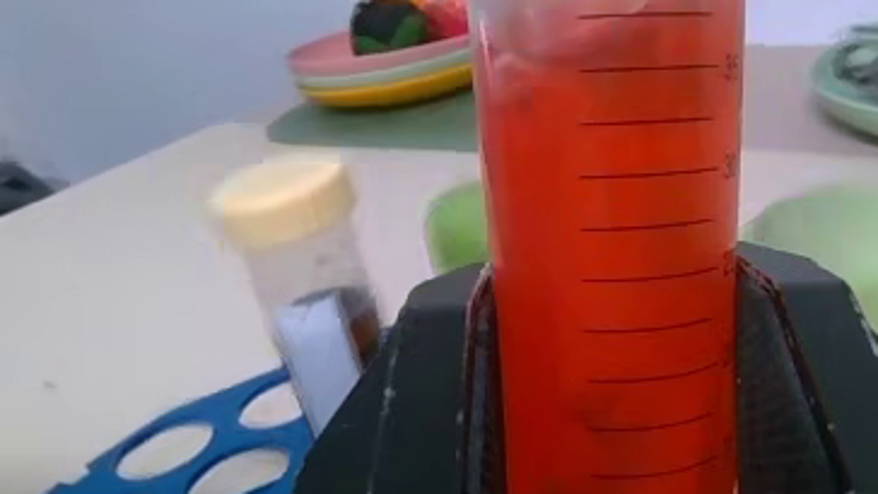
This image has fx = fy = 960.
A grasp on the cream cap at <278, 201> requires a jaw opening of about 3.2 cm.
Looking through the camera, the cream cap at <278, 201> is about 21.9 cm away.
